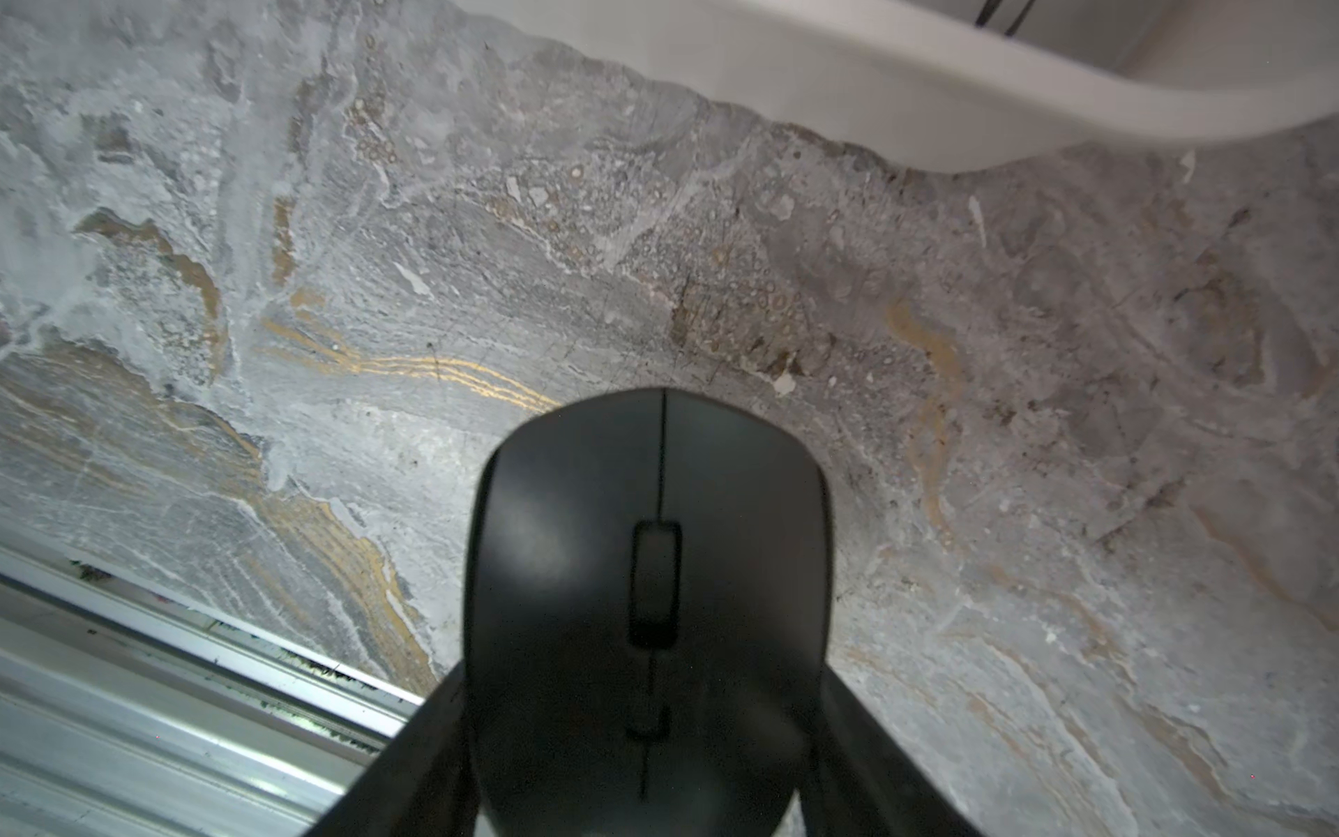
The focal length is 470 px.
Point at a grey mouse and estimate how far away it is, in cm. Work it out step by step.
Position in the image: (708, 612)
Edge pixels: (464, 609), (829, 615)
Size in pixels = √((829 − 464)² + (615 − 609)²) = 365 px
Physical size ≈ 5.8 cm
Distance = focal length × physical size ÷ size in pixels = 470 × 5.8 ÷ 365 = 7.5 cm
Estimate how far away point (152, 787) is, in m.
0.18
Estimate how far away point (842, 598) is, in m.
0.15
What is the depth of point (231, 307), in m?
0.14
